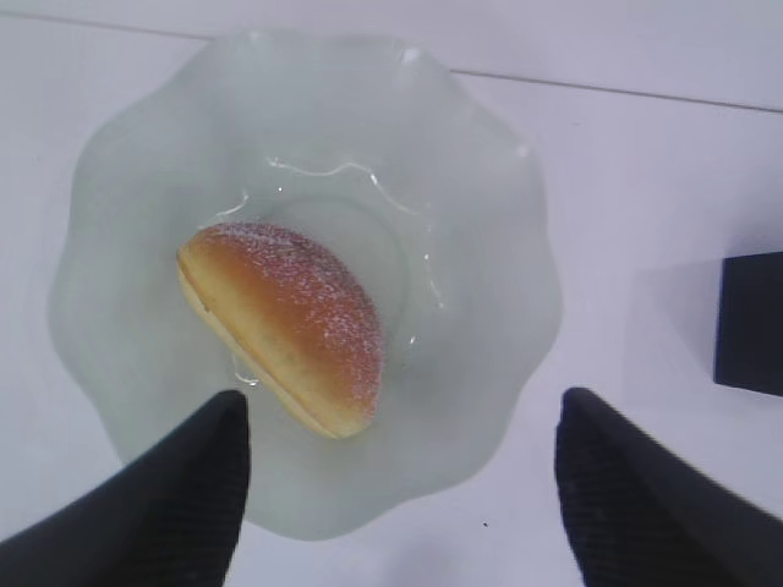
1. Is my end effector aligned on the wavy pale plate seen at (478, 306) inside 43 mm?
No
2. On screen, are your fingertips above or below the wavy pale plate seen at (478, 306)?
Below
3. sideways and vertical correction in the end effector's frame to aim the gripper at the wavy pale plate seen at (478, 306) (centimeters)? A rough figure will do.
Right by 4 cm and down by 5 cm
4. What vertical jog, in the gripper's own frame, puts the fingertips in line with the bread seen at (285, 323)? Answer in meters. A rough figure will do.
Down by 0.03 m
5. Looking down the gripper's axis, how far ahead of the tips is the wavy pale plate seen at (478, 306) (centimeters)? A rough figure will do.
18 cm
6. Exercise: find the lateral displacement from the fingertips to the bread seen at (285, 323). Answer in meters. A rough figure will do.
Left by 0.05 m
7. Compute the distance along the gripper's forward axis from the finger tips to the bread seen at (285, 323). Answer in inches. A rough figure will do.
5 in
